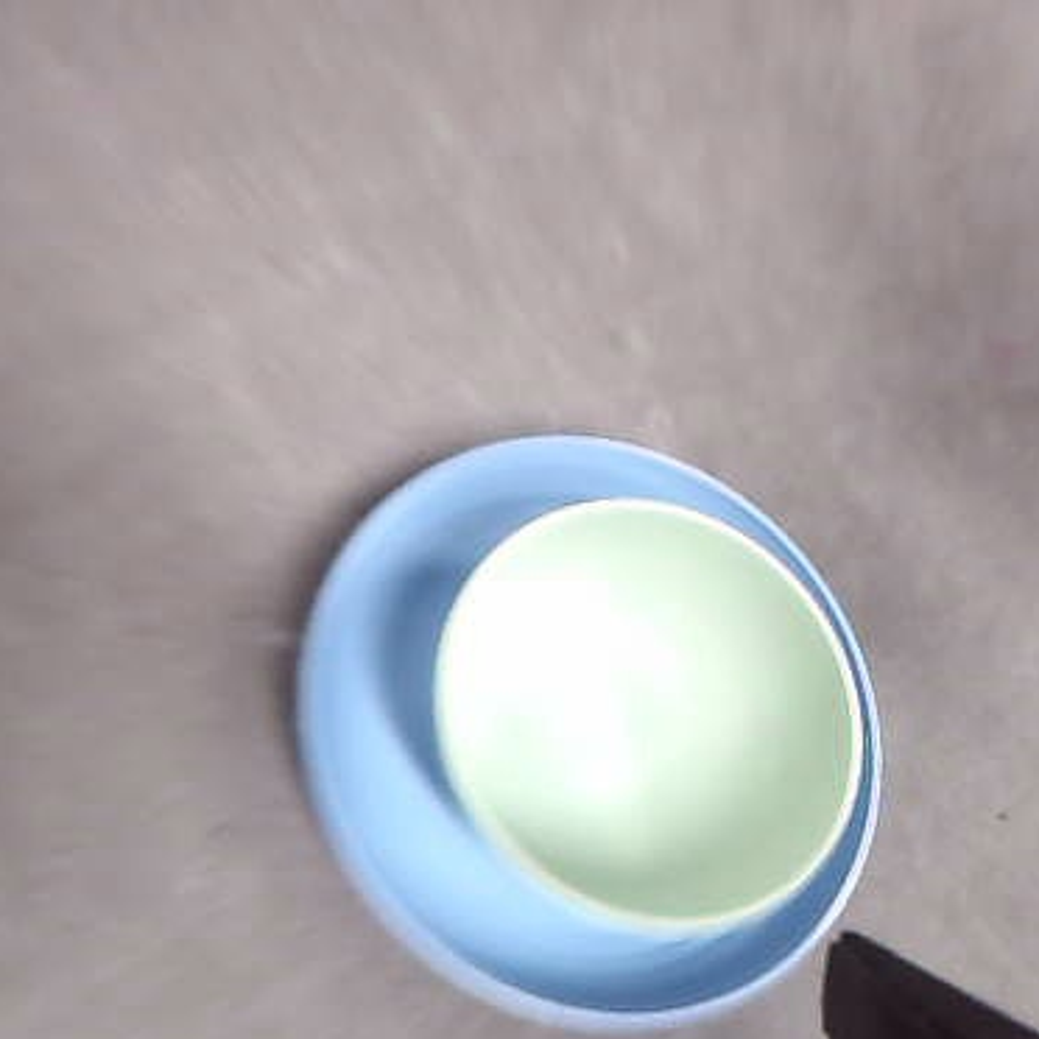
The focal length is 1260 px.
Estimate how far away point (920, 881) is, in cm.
45.8
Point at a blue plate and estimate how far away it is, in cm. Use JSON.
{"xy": [481, 923], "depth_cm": 41.2}
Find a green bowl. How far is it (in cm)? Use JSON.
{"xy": [649, 713], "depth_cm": 44.6}
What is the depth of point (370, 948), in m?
0.41
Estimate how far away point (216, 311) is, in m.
0.47
